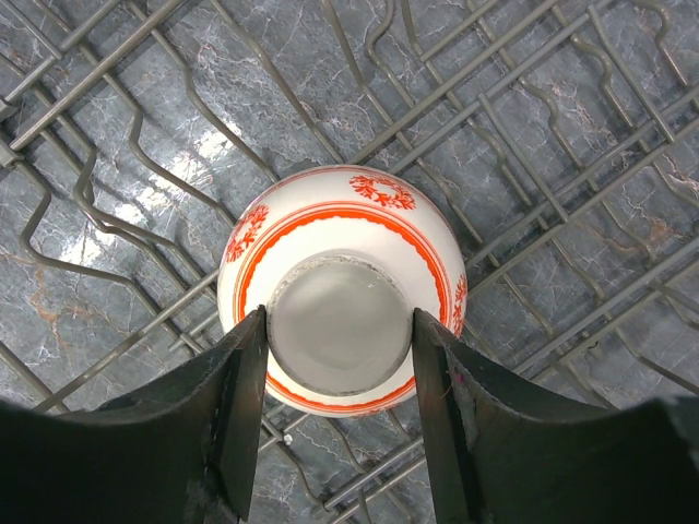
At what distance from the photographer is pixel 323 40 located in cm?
19.2

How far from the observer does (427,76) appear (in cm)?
19.5

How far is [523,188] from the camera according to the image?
20.4 cm

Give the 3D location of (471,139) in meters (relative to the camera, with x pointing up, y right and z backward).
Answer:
(0.058, 0.058, -0.200)

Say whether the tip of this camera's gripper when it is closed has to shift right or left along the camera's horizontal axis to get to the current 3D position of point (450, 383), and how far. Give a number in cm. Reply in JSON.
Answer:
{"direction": "right", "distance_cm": 2.2}

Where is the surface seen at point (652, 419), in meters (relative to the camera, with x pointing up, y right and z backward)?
(-0.013, 0.024, -0.034)

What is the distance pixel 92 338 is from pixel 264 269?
121mm

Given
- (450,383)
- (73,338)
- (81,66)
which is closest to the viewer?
(450,383)

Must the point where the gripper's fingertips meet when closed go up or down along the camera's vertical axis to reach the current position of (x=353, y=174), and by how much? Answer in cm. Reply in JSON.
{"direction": "up", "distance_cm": 5.6}

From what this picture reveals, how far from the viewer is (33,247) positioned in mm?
204

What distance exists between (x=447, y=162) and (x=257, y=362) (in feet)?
0.47

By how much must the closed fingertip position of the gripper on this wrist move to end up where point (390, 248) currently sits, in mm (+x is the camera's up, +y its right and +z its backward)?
(26, 17, 0)

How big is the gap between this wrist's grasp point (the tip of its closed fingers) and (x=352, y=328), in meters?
0.01

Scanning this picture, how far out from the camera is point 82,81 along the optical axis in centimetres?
19.2

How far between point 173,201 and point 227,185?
0.090 ft

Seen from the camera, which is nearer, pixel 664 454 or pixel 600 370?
pixel 664 454

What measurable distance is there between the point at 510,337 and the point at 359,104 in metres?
0.14

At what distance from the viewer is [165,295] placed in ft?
0.69

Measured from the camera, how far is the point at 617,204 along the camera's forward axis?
0.678 ft

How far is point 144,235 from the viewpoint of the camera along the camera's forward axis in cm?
20.4

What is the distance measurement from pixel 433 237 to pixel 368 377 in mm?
58

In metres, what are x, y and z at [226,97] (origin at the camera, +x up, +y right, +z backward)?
(0.076, -0.055, -0.195)

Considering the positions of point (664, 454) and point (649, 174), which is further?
point (649, 174)

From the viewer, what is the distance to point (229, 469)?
66 millimetres

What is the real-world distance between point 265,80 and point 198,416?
0.17m

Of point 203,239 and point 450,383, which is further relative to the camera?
point 203,239

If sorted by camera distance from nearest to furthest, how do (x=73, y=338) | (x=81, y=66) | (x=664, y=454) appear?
(x=664, y=454) < (x=81, y=66) < (x=73, y=338)
